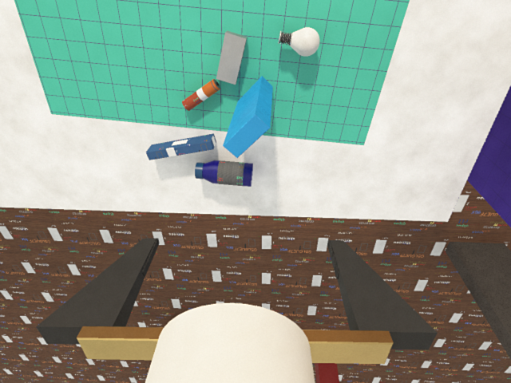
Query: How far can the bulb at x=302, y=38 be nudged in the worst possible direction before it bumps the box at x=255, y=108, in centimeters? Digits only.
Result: 5.3
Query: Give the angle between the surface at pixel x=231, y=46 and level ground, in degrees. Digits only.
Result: 0
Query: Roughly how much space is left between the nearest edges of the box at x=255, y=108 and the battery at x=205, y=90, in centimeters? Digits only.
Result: 3.4
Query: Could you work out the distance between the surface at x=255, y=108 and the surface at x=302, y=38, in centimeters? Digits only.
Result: 13.7
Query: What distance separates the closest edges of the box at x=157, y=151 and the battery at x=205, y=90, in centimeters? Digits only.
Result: 5.0
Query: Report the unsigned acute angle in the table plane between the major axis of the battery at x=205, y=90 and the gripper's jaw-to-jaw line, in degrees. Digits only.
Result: 34
